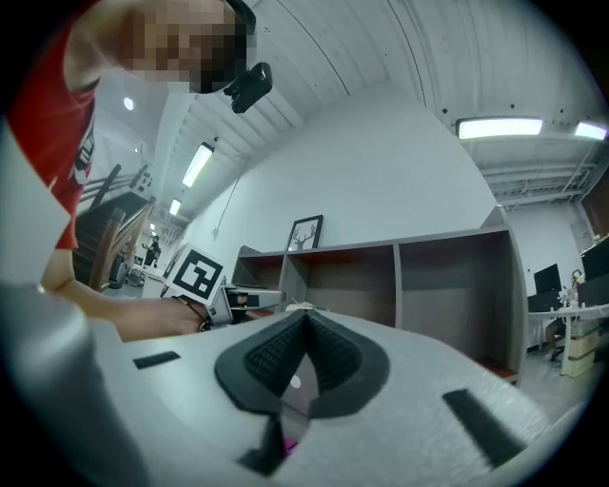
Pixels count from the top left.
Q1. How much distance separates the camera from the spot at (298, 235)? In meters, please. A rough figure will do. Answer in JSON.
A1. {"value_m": 0.61}

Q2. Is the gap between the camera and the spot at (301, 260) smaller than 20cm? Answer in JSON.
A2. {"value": false}

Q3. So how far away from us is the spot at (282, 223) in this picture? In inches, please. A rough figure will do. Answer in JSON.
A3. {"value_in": 30}

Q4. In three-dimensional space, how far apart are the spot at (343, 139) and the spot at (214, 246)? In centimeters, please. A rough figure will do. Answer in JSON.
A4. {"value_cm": 144}

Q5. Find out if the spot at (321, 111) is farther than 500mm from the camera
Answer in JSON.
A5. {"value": true}

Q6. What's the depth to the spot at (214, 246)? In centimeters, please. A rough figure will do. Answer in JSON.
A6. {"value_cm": 131}

